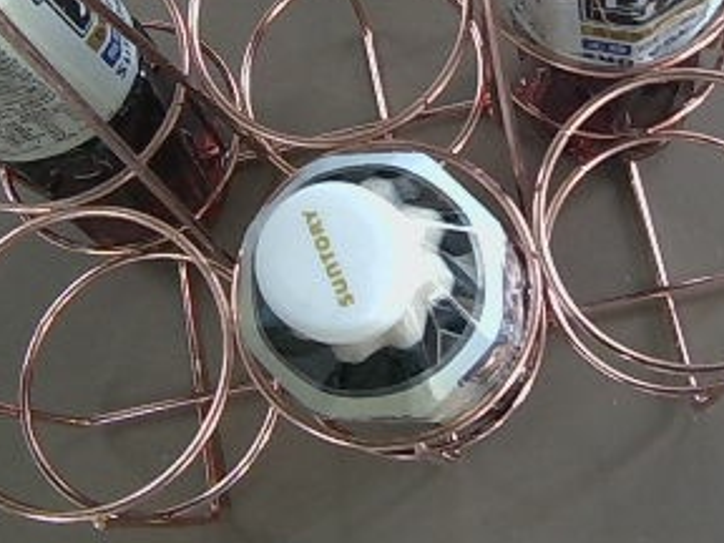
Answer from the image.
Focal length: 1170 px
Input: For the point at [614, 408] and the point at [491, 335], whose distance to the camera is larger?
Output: point at [614, 408]
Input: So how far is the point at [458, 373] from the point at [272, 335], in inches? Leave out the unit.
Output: 1.7
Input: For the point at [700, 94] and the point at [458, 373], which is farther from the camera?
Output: point at [700, 94]
